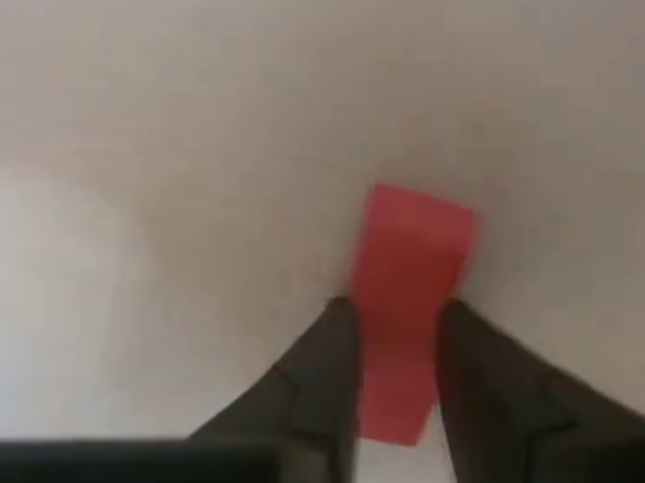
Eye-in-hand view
From the viewpoint of this photo, the surface at <487, 126> is 102 mm away.
From the viewpoint of this photo, the small red block at <405, 305> is 102 mm away.
Measured from the camera, the surface at <16, 354> is 122 mm away.
Relative to the camera, the surface at <408, 107> sits at a depth of 102 mm.
From the surface at <408, 107> to the small red block at <405, 305> it is 36 mm.
The surface at <339, 293> is at a depth of 113 mm.
